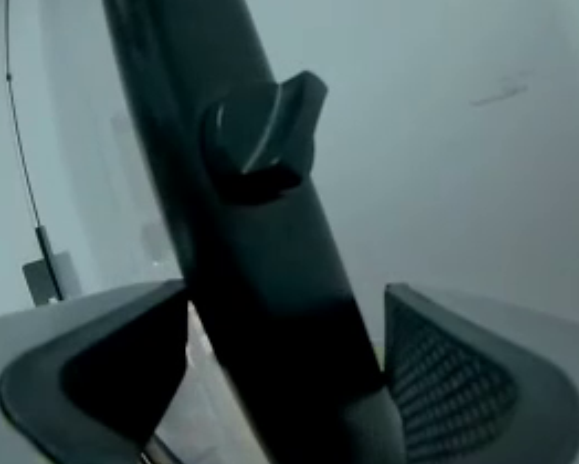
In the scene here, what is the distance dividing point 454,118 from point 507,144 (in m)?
0.100

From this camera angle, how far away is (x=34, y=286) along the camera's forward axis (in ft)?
4.649

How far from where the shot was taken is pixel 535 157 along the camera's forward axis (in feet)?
1.491

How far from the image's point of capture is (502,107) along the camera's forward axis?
0.462 meters

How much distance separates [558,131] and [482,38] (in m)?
0.188

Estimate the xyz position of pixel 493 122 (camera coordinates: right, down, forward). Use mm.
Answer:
(339, -160, 482)

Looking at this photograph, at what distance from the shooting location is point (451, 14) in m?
0.449

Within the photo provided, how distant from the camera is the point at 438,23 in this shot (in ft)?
1.546

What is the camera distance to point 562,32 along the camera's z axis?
1.158 feet

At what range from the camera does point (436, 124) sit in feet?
1.820

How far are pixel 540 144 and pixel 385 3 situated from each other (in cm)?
37.7

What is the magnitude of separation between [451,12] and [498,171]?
280 millimetres

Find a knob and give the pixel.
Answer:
(268, 133)

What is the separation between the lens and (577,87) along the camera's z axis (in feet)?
1.217

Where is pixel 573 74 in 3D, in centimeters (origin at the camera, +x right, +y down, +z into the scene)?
(42.1, -19.7, 36.7)
